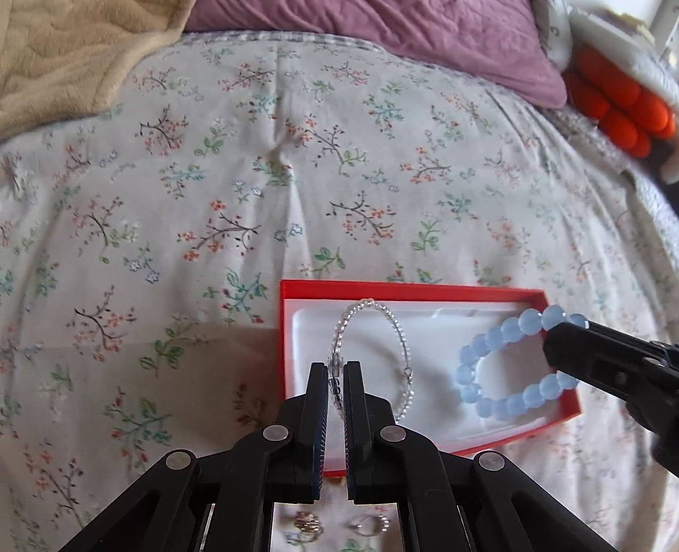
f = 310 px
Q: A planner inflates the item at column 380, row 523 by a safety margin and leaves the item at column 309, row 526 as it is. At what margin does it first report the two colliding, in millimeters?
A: 18
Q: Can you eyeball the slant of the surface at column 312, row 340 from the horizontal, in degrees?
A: 8
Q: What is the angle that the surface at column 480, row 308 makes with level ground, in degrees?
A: 28
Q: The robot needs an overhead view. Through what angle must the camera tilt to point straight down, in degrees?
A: 33
